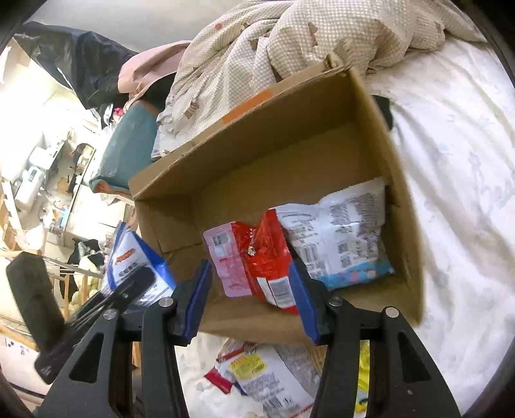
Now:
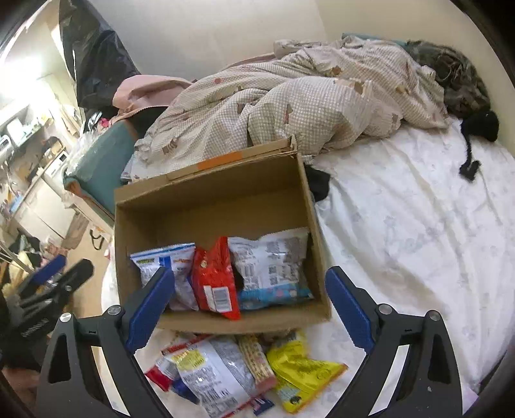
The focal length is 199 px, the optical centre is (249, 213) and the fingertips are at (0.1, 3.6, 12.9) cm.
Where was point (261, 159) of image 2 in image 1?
[300, 88]
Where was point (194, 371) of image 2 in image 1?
[254, 378]
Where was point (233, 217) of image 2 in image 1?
[281, 177]
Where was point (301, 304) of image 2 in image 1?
[379, 282]
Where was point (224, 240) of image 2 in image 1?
[272, 213]
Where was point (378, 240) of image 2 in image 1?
[466, 187]
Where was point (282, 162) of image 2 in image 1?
[329, 86]
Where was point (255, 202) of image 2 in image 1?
[305, 150]
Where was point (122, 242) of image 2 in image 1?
[154, 239]
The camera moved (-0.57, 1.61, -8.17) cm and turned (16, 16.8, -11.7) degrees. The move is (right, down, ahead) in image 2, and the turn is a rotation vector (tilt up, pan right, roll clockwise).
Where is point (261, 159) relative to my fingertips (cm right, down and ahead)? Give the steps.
In image 1: (300, 88)
Lens distortion: too large to triangulate
Depth by eye ~ 21.6 cm
Right of the camera ~ 1.4 cm
Down from the camera ~ -6.1 cm
Offset = (right, down, depth) - fingertips = (1.4, -6.1, 21.6) - (0.1, 3.6, 12.9) = (1.3, -9.7, 8.7) cm
Between the fingers? no
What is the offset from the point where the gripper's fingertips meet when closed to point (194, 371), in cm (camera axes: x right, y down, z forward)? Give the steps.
In image 1: (254, 378)
Lens distortion: too large to triangulate
Depth by eye ~ 17.6 cm
Right of the camera ~ -6.6 cm
Down from the camera ~ 19.0 cm
Offset = (right, down, depth) - fingertips = (-6.6, 19.0, 17.6) - (0.1, 3.6, 12.9) = (-6.7, 15.4, 4.7) cm
Between the fingers? no
